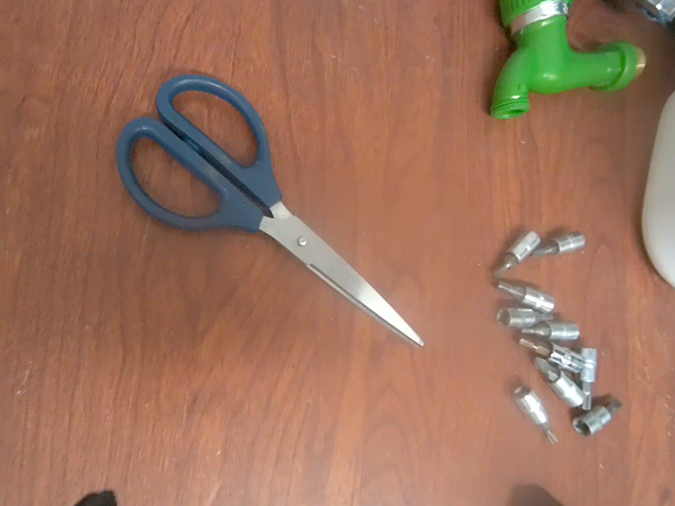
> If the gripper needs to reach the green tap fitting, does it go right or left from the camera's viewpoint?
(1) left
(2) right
2
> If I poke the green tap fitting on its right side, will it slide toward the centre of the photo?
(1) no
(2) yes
2
